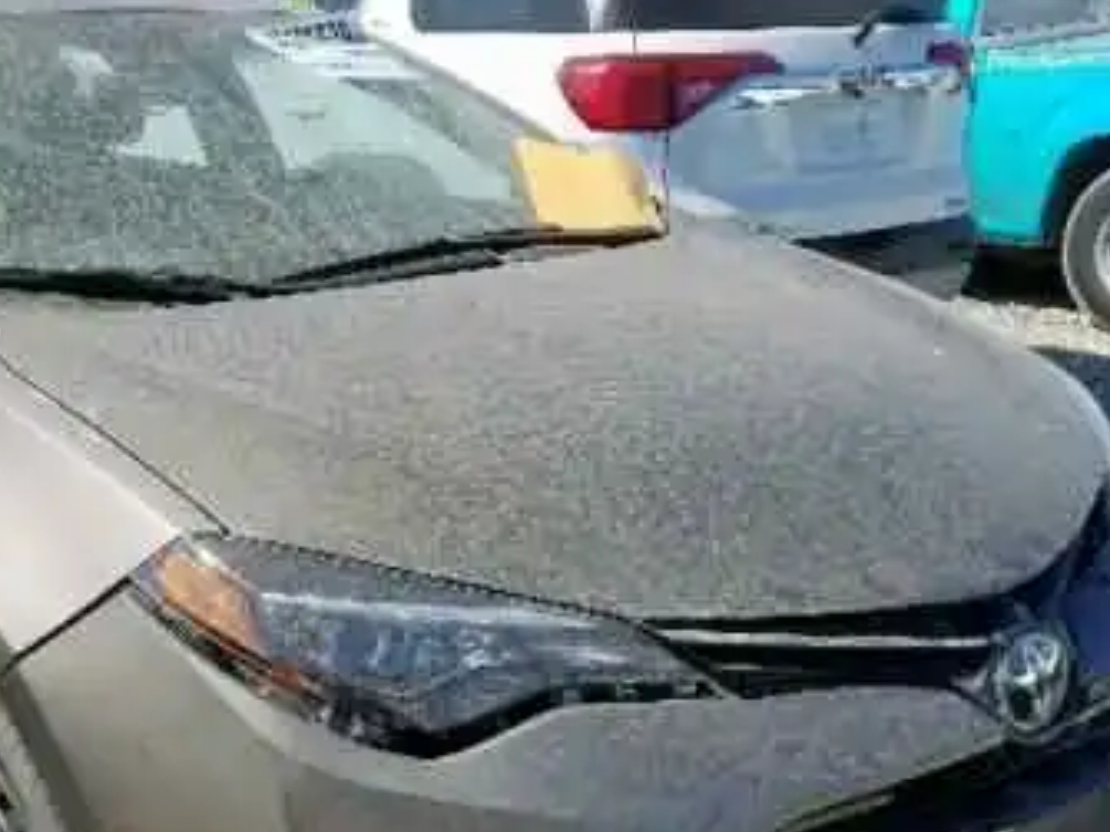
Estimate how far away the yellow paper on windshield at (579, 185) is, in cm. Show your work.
Opposite edges: (521, 181), (657, 195)
Real span ≈ 25.6 cm
Apparent span = √((657 − 521)² + (195 − 181)²) = 137 px
Focal length ≈ 1870 px
Depth = focal length × real span ÷ apparent span = 1870 × 25.6 ÷ 137 = 349.4 cm
